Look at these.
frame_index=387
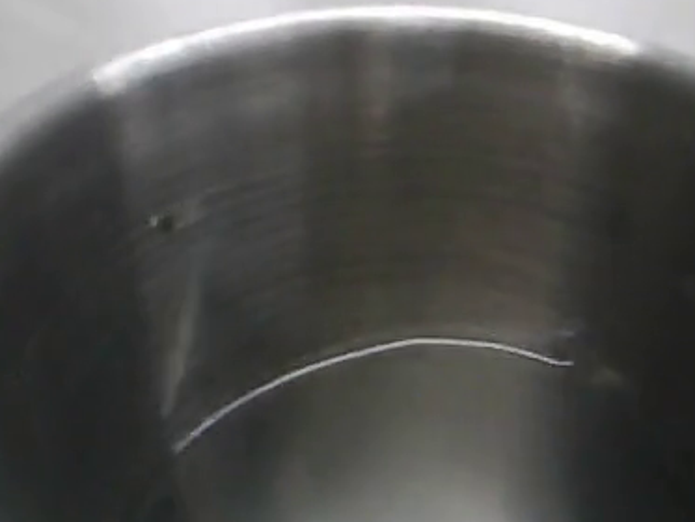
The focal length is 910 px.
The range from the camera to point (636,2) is 13.3 in.
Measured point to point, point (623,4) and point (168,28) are 6.5 in apart.
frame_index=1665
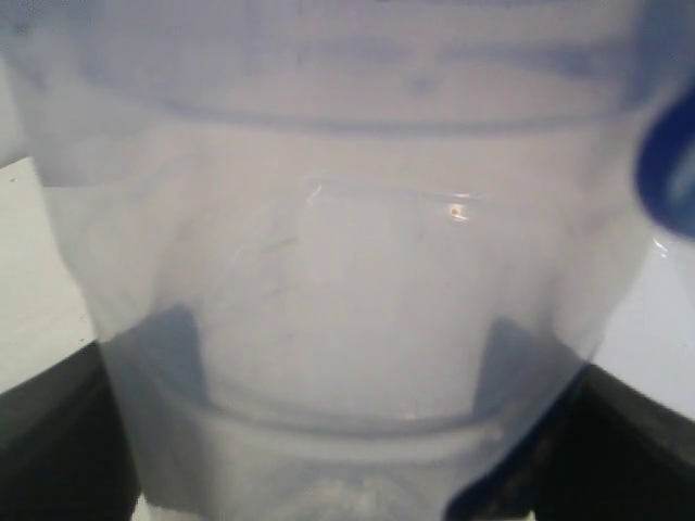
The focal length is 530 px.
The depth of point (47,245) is 12.5 in.
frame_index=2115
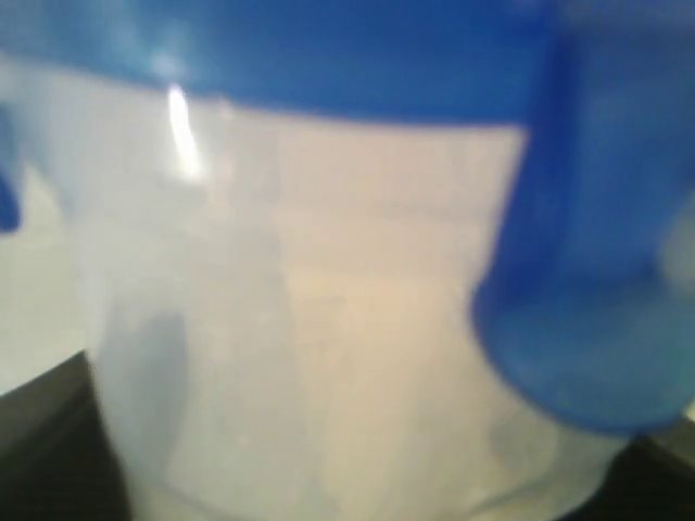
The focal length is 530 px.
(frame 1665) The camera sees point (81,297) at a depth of 10.8 in.
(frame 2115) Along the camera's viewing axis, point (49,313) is 14.7 in out.
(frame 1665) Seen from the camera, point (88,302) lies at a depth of 10.6 in.
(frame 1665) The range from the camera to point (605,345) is 9.4 in.
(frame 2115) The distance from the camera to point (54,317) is 14.7 in.
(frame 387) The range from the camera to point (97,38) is 12.8 in.
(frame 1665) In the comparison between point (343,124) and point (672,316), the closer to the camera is point (672,316).
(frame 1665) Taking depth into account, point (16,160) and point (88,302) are 9.3 in apart.
